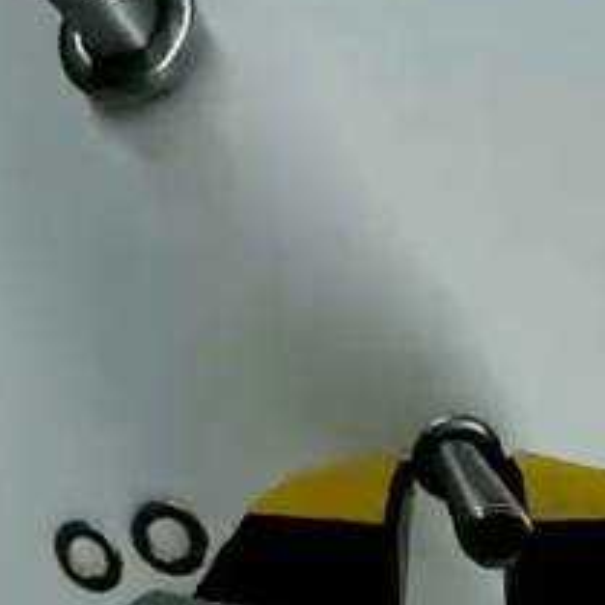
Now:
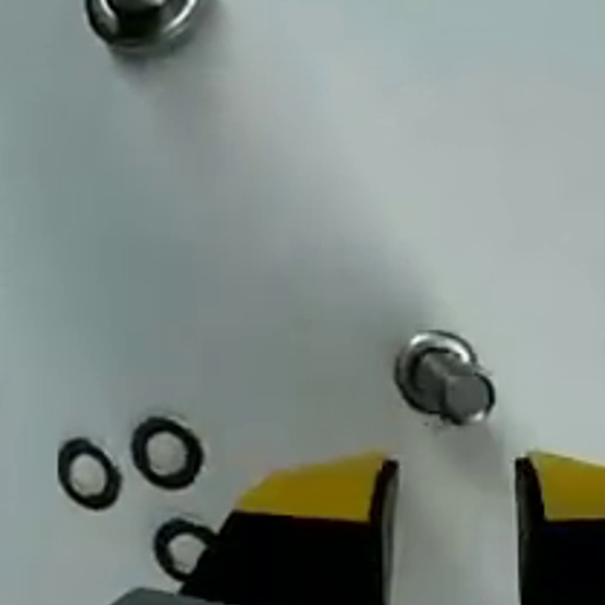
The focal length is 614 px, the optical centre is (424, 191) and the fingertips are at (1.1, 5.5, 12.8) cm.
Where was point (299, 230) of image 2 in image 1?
[302, 276]
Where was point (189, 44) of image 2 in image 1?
[178, 88]
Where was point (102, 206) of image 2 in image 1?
[88, 270]
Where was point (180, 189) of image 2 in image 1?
[172, 251]
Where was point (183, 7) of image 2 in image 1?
[169, 48]
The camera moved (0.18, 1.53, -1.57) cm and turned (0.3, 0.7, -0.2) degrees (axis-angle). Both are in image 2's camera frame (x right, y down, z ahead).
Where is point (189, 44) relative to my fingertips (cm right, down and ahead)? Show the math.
Same point in image 1: (178, 88)
Lens distortion: large, but it has little effect on this depth
Without the rotation = (178, 88) rotated by (-0.3, -0.7, 0.2) degrees = (170, 90)
Parallax in y = 90 − 44 = 46 px
Pixels from centre = 90 − 191 = -101 px
Depth = (focal length × move down − pixels from centre × move ahead) / parallax = (614 × 1.53 − (-101) × (-1.57)) / 46 = (939.42 − 158.57) / 46 = 780.85 / 46 = 17.0 cm
Right of the camera ≈ -7.0 cm
Down from the camera ≈ -4.4 cm
From the fingertips = (right, down, depth) − fingertips = (-7.0, -4.4, 17.0) − (1.1, 5.5, 12.8) = (-8.1, -9.9, 4.2) cm
Is that point where the fingertips would close? no
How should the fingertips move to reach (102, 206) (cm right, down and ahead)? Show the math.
Same point in image 1: (88, 270)
Lens distortion: too large to triangulate
Depth by eye ≈ 14.8 cm
Right of the camera ≈ -8.6 cm
Down from the camera ≈ 0.4 cm
From the fingertips = (right, down, depth) − fingertips = (-8.6, 0.4, 14.8) − (1.1, 5.5, 12.8) = (-9.7, -5.1, 2.0) cm
Is that point where the fingertips would close? no
